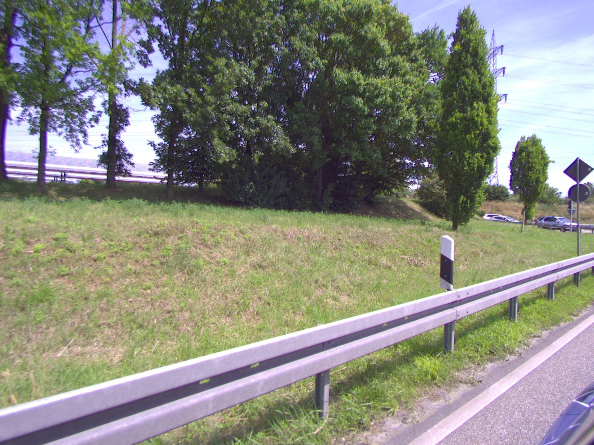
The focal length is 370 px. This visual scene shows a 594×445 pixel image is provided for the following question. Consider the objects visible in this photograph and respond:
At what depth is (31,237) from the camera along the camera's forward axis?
6328 mm

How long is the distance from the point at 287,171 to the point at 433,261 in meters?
9.08

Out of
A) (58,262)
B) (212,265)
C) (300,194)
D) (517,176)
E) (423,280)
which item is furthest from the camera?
(517,176)

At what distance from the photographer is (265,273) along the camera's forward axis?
7.04m

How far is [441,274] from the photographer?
977cm

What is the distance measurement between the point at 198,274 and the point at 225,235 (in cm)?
196

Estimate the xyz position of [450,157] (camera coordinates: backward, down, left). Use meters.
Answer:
(-17.97, -3.04, -7.41)

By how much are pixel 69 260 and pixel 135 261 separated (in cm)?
101

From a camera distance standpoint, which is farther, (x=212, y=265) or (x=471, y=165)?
(x=471, y=165)

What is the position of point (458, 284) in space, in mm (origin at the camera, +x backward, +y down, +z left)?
(-8806, 1423, -3808)

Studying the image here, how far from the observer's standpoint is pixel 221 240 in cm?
809

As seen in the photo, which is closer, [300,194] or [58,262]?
[58,262]

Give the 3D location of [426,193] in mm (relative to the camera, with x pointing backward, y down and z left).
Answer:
(-31729, -2381, -11051)

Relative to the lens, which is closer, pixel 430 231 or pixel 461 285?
pixel 461 285

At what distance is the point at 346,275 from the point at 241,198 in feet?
30.9

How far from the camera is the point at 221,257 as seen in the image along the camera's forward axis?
7421 millimetres

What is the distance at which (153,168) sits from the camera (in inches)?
597

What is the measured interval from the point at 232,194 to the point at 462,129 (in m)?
10.5

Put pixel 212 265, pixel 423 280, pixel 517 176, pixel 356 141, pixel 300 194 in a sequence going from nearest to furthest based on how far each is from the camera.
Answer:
pixel 212 265 < pixel 423 280 < pixel 356 141 < pixel 300 194 < pixel 517 176

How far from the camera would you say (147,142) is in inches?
613

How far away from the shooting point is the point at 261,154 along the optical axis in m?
16.8

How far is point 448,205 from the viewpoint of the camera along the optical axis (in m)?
17.1

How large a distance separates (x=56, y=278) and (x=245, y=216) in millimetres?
5951
